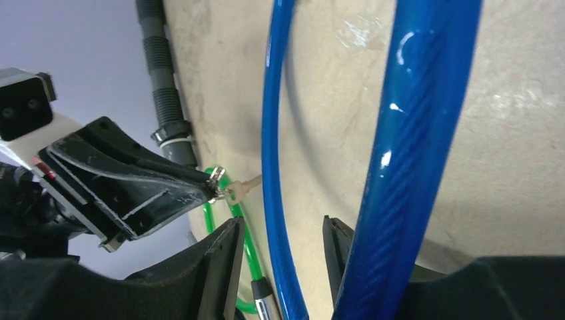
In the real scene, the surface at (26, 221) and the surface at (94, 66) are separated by 0.47 meters, point to point.
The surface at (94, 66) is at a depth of 0.62 meters.
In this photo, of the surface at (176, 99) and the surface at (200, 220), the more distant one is the surface at (200, 220).
